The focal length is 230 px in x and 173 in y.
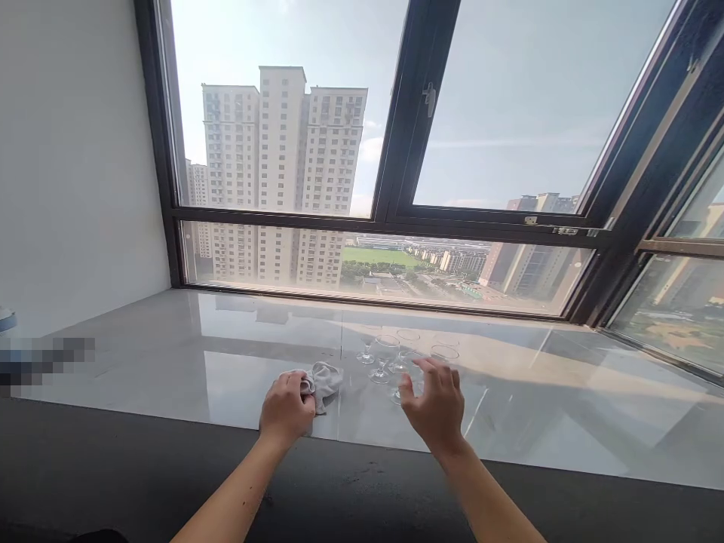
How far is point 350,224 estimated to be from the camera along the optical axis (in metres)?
1.030

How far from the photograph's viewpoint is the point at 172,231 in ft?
2.891

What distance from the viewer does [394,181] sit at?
0.870 metres

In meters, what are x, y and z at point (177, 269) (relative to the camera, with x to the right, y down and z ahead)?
(-0.849, -0.016, 0.956)

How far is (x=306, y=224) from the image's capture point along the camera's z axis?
1.067 meters

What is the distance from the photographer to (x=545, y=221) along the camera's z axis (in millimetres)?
1026

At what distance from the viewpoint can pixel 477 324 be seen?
96.7cm

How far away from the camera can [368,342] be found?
618 millimetres

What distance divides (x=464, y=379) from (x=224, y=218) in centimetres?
116.3

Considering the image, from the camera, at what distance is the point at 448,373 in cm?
39.0

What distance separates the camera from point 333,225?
3.496ft

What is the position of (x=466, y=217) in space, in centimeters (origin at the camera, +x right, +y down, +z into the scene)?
(44.0, -30.7, 110.0)

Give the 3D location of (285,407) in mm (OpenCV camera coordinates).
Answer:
(-128, 303, 376)

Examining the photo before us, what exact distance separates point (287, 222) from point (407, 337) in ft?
2.767
